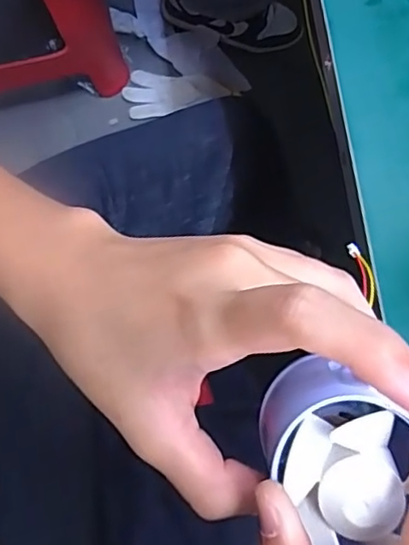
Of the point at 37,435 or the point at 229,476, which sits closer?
the point at 229,476

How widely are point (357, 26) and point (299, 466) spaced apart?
218 mm

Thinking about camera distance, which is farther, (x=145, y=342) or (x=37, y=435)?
(x=37, y=435)

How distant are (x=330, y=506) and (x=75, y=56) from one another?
90.3 centimetres

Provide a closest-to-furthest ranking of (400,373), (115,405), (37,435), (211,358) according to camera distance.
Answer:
(400,373) → (211,358) → (115,405) → (37,435)

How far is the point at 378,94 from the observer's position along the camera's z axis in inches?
11.00

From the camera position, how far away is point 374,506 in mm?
175

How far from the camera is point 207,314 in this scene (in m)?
0.170

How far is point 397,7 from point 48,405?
285 millimetres

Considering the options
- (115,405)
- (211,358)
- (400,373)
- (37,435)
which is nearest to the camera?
(400,373)

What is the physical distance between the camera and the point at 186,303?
176 millimetres

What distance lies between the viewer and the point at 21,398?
1.042 feet

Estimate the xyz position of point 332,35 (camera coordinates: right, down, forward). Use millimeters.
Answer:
(68, -125, 280)

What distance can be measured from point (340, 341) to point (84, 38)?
903 millimetres

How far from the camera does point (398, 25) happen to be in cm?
28.1

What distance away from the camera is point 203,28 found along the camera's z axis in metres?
0.985

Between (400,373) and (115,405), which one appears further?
(115,405)

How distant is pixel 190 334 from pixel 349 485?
0.062 m

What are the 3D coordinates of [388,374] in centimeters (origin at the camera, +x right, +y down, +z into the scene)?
(4.3, 2.3, 13.7)

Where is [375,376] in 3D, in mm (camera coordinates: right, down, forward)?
(40, 23, 138)

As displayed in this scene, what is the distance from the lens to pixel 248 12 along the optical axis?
930 millimetres

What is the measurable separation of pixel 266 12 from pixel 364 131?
787 mm

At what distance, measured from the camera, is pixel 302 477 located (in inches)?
7.12
